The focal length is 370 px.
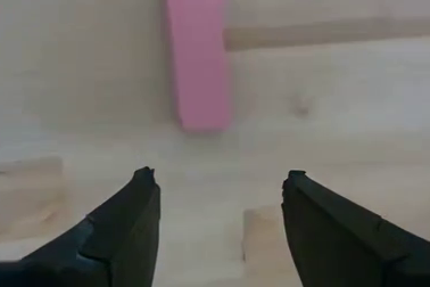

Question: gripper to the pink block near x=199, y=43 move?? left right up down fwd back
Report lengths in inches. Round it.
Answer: 0 to the left, 1 up and 3 forward

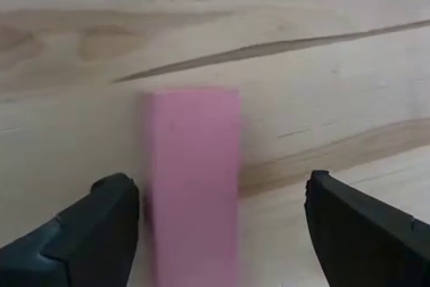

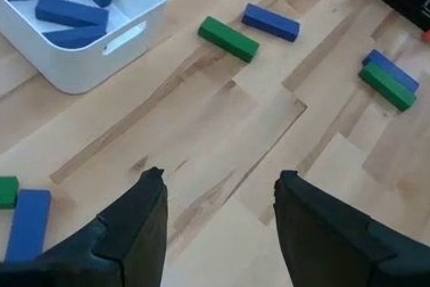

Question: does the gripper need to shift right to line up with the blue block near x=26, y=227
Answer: nope

